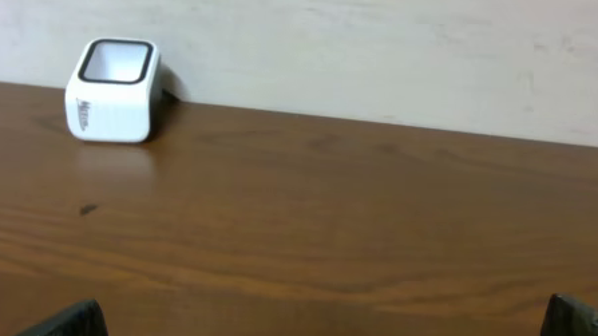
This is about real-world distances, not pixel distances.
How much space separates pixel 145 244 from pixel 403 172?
0.942 ft

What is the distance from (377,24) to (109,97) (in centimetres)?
32.9

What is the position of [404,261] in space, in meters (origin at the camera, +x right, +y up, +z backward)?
(0.089, -0.079, -0.361)

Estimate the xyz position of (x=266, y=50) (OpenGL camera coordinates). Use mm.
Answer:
(-41, 154, -574)

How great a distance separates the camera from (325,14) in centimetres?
54.6

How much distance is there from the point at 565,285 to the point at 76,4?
62.9 centimetres

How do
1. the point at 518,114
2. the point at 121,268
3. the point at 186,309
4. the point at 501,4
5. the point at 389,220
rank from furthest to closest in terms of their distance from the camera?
1. the point at 518,114
2. the point at 501,4
3. the point at 389,220
4. the point at 121,268
5. the point at 186,309

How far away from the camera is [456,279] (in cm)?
34.8

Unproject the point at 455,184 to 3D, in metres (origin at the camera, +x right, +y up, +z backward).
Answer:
(0.176, -0.018, -0.480)

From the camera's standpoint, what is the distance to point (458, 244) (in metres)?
0.39

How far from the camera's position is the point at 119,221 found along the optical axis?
1.241 ft

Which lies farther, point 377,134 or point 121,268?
point 377,134

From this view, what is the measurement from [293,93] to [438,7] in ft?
0.70

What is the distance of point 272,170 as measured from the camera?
47.3 centimetres

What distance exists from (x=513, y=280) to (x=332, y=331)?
0.547 ft

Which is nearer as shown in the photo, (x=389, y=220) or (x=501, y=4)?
(x=389, y=220)

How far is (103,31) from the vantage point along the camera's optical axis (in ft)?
1.90

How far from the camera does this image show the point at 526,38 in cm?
54.0

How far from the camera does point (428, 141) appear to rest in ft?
1.88

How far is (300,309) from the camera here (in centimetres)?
30.8

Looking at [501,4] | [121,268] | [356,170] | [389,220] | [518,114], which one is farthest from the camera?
[518,114]

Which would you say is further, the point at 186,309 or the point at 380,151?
the point at 380,151

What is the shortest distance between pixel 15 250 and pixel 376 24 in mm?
451
